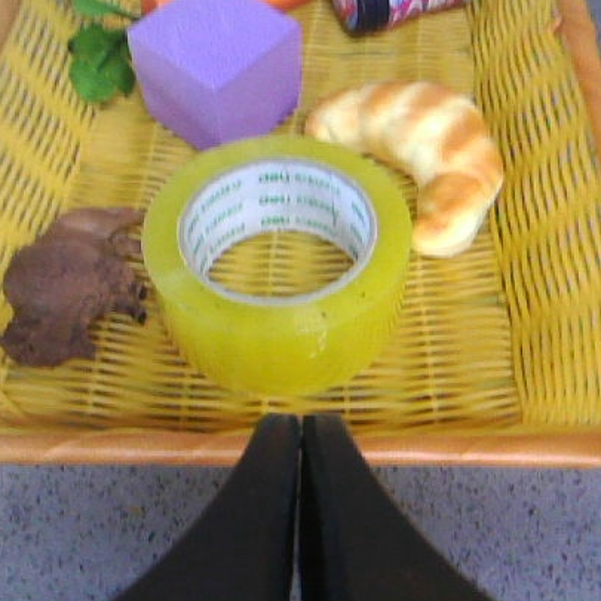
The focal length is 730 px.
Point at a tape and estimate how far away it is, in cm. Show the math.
Pixel: (300, 343)
Edges: (146, 265), (407, 265)
Apparent size = 407 − 146 = 261 px
Physical size ≈ 10.1 cm
Distance = focal length × physical size / apparent size = 730 × 10.1 / 261 = 28.2 cm
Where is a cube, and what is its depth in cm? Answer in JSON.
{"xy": [218, 57], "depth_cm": 34.1}
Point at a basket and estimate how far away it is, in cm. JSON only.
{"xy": [531, 356], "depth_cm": 29.7}
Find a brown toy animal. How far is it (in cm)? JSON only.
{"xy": [73, 276], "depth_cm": 30.2}
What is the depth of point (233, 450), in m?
0.222
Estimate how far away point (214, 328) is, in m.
0.267
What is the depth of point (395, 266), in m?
0.282
